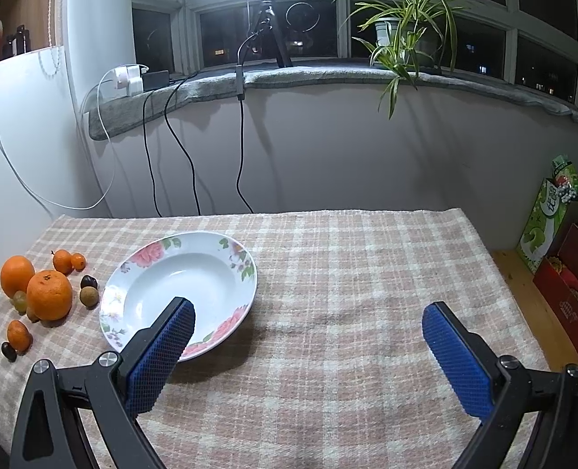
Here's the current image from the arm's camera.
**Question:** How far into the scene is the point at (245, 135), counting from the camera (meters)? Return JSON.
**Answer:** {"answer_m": 0.513}

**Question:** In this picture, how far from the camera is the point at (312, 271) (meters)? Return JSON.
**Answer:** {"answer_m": 0.306}

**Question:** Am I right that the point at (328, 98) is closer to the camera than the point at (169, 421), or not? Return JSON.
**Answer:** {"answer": false}

